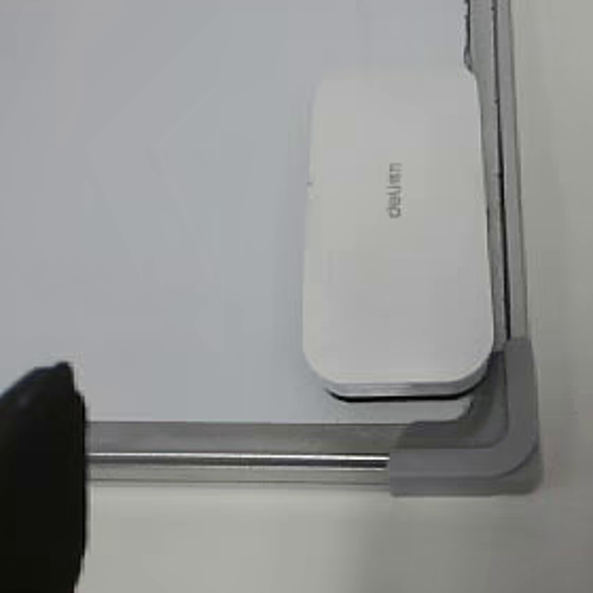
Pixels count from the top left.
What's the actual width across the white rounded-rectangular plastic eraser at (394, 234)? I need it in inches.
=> 2.4 inches
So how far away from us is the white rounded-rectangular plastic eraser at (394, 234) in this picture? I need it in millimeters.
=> 356 millimeters
